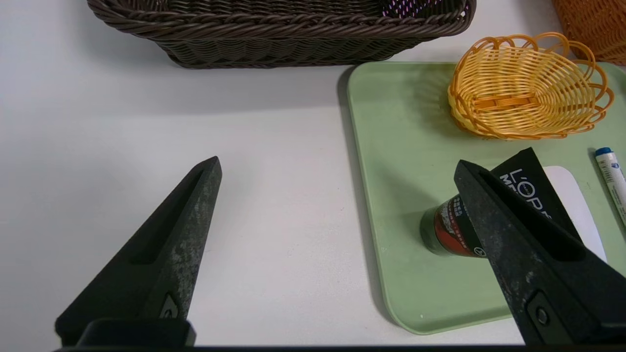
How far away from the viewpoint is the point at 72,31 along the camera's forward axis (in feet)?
0.99

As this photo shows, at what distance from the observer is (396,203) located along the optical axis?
1.005ft

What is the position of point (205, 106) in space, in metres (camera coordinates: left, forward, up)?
(0.103, 0.302, 0.069)

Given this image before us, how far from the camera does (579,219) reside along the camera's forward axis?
0.984 ft

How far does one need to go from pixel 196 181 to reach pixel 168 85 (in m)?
0.24

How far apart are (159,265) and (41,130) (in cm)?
28.7

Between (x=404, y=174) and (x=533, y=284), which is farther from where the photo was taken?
(x=404, y=174)

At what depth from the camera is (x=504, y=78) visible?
35.4 centimetres

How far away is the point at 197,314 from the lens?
25.1 centimetres

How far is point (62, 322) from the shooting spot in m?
0.06

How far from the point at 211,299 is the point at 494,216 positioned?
229 millimetres

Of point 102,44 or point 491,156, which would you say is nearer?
point 102,44

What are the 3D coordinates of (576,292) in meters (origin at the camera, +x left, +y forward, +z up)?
(-0.055, 0.065, -0.024)

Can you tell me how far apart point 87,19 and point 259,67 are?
17.4 cm

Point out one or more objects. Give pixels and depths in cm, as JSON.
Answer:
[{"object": "packet", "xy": [455, 228], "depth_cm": 25.2}]

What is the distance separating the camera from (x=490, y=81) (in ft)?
1.15

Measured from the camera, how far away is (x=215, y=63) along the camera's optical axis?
0.30m

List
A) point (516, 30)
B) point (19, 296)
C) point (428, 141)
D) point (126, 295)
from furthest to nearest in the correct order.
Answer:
1. point (516, 30)
2. point (428, 141)
3. point (19, 296)
4. point (126, 295)
